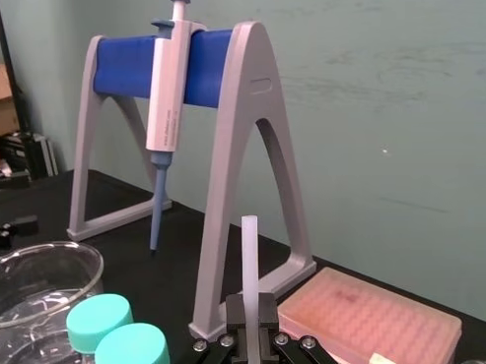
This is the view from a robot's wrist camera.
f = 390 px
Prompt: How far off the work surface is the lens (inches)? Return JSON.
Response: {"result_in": 10.2}

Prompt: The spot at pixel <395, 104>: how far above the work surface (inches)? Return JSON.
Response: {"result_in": 5.7}

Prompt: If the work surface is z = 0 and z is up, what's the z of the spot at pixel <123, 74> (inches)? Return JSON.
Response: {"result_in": 8.9}

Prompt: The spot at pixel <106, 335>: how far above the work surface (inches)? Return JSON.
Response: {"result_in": 4.7}

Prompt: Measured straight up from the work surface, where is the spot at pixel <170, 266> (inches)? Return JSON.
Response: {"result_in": 0.0}

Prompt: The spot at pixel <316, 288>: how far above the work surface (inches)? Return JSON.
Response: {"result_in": 2.1}

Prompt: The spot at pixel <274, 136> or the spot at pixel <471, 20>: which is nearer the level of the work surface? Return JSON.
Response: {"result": "spot at pixel <274, 136>"}

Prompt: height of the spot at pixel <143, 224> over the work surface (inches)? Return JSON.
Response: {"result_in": 0.0}

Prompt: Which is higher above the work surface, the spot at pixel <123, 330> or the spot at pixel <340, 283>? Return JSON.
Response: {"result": "spot at pixel <123, 330>"}

